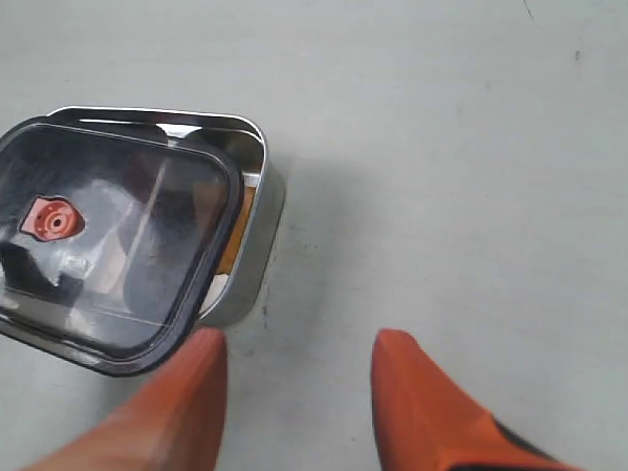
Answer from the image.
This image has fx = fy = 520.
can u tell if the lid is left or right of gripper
Left.

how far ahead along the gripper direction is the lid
17.4cm.

